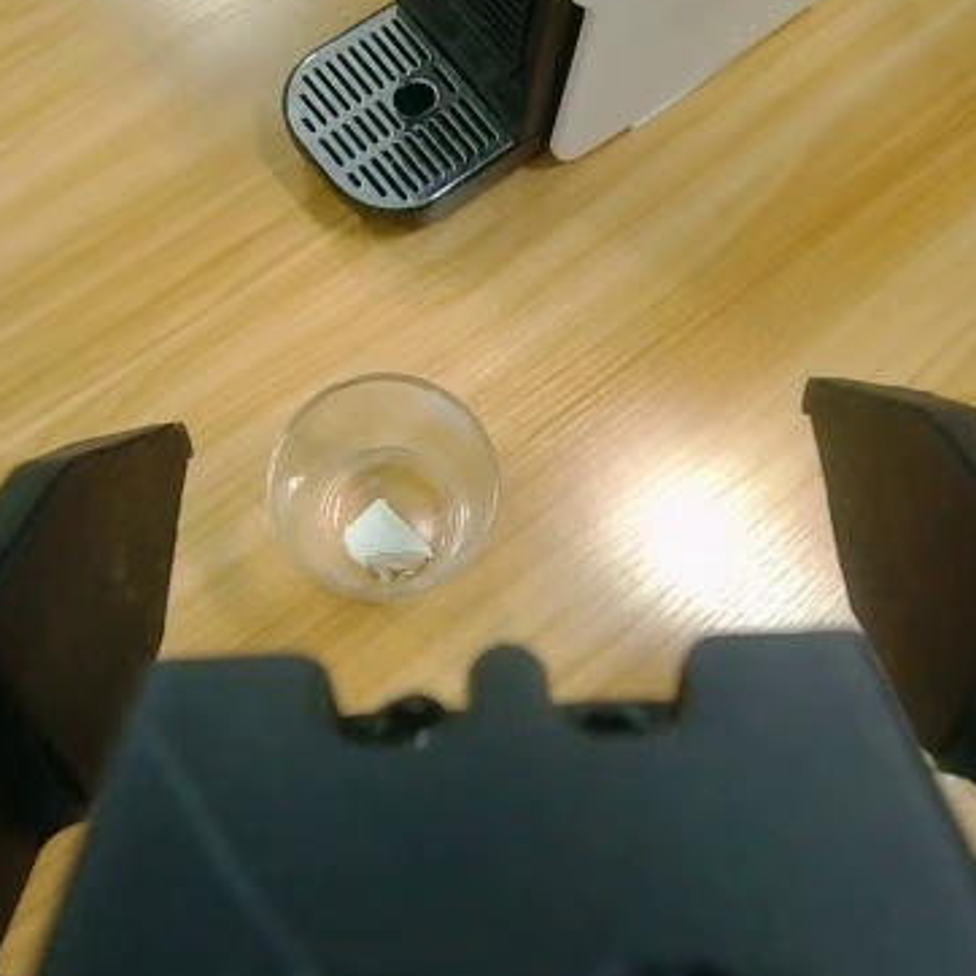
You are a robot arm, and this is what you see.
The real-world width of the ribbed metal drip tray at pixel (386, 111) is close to 7 cm.
